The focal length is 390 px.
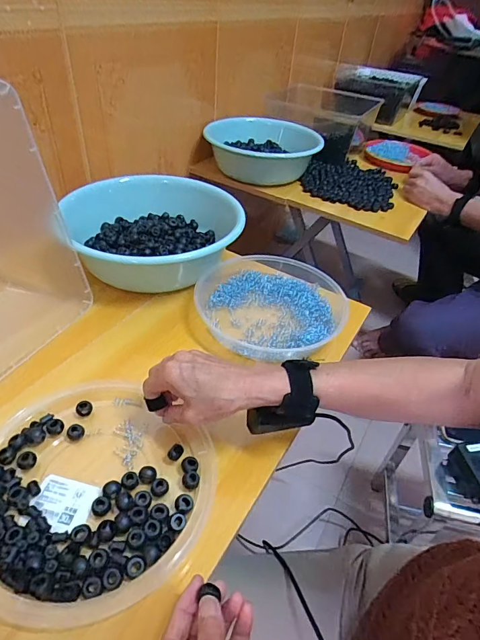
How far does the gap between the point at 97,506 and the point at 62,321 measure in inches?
11.72

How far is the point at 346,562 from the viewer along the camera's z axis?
0.472 metres

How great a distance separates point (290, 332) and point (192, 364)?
23.2cm

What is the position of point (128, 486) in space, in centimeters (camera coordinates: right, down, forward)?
(-11.0, 16.4, 38.9)

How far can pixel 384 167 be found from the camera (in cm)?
112.9

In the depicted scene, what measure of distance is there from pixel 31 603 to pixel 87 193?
0.601m

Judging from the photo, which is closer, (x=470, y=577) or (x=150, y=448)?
(x=470, y=577)

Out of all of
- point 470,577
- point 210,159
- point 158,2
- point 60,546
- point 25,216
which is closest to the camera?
point 470,577

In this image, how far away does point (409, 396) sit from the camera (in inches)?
14.31

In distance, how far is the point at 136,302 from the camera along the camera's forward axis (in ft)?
2.057

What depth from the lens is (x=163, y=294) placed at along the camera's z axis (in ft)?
2.082

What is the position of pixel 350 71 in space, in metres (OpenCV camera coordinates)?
(0.444, -0.998, 1.585)

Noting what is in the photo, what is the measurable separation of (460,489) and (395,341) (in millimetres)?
339

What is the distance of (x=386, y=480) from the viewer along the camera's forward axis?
3.071 feet

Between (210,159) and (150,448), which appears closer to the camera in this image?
(150,448)

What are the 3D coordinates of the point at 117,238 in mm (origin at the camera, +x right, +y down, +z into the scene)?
(-214, -141, 687)

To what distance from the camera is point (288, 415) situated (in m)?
0.390

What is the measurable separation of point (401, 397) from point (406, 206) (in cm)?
71.9

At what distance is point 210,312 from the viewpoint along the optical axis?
0.607 meters

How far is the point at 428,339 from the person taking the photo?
866 mm

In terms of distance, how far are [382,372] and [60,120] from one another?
0.675 m

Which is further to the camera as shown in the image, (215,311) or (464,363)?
(215,311)

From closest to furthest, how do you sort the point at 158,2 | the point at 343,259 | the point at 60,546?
the point at 60,546 → the point at 158,2 → the point at 343,259
